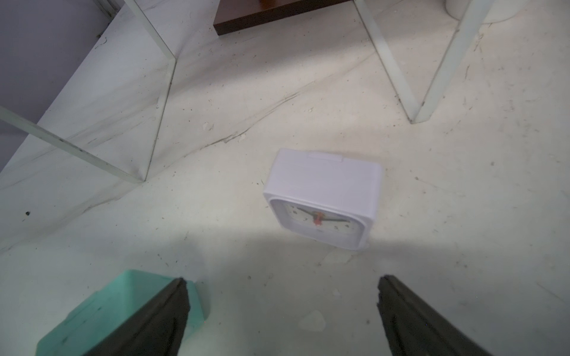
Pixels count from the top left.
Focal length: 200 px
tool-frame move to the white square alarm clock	0.8 inches right / 1.3 inches up / 1.1 inches forward
